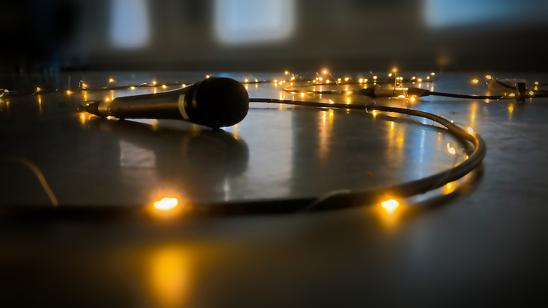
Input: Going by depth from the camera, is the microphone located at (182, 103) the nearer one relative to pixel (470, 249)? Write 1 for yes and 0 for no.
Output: 0
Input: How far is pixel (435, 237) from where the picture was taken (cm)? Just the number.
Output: 35.2
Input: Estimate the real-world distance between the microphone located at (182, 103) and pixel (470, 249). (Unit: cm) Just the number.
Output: 33.3
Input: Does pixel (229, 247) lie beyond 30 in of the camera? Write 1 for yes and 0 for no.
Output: 0
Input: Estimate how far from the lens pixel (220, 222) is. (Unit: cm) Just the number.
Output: 36.8
